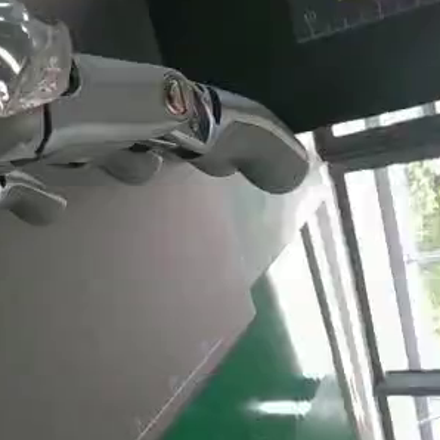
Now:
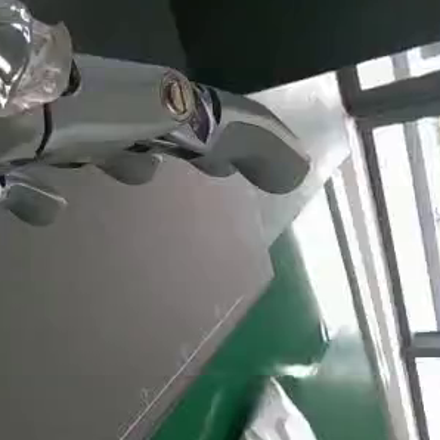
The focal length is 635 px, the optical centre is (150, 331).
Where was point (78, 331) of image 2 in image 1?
[80, 362]
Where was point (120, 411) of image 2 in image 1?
[116, 438]
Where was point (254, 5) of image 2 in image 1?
[242, 71]
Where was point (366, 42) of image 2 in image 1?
[341, 106]
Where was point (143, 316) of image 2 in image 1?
[138, 350]
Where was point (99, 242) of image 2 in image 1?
[99, 281]
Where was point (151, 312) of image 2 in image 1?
[145, 346]
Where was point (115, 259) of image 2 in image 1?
[114, 296]
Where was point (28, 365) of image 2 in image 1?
[35, 393]
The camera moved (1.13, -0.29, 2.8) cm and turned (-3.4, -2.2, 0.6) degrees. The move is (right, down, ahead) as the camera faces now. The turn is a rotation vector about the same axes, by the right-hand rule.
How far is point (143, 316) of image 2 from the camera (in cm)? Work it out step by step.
In image 1: (138, 350)
Lens distortion: small
Without the rotation = (138, 350) rotated by (3.4, 2.2, -0.6) degrees = (162, 312)
Parallax in x = 162 - 143 = 19 px
Pixels from centre = 162 - 150 = 12 px
Depth = (focal length * move right - pixels from centre * move ahead) / parallax = (635 * 1.13 - 12 * 2.8) / 19 = (717.55 - 33.6) / 19 = 683.95 / 19 = 36.0 cm
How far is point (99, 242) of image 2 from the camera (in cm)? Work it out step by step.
In image 1: (99, 281)
Lens distortion: small
Without the rotation = (99, 281) rotated by (3.4, 2.2, -0.6) degrees = (123, 243)
Parallax in x = 123 - 99 = 24 px
Pixels from centre = 123 - 150 = -27 px
Depth = (focal length * move right - pixels from centre * move ahead) / parallax = (635 * 1.13 - (-27) * 2.8) / 24 = (717.55 - (-75.6)) / 24 = 793.15 / 24 = 33.0 cm
